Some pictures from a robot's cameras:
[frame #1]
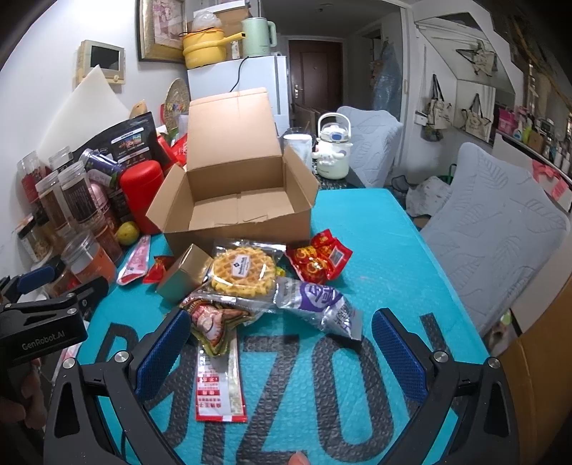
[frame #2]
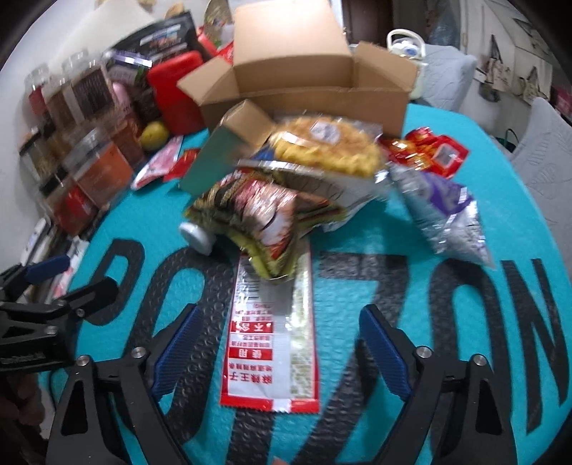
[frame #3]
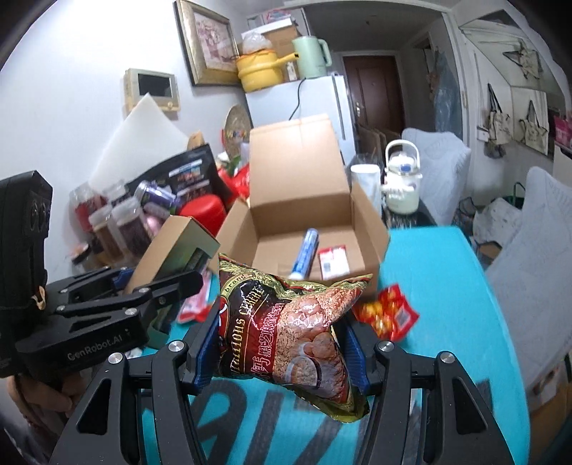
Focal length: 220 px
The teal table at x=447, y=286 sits 11.8 inches from the camera.
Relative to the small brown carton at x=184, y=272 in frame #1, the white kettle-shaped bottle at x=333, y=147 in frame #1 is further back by 12.0 inches.
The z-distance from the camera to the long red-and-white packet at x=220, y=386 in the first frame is 8.1 inches.
